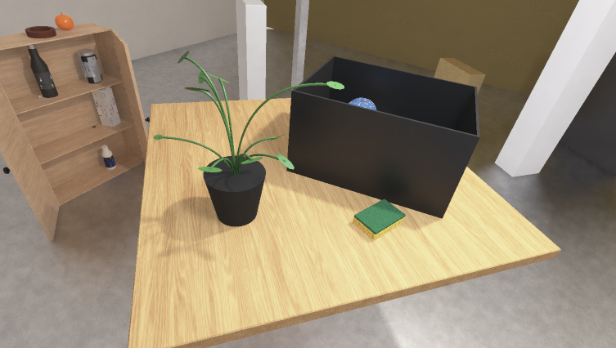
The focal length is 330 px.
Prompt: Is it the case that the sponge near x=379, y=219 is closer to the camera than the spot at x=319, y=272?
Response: Nope.

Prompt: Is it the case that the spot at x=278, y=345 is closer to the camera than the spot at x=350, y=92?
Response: Nope.

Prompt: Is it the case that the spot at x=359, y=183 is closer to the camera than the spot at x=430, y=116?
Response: Yep.

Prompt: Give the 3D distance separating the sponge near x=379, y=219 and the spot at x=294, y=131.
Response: 28.3 cm.

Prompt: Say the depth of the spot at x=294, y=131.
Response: 80.1 cm.

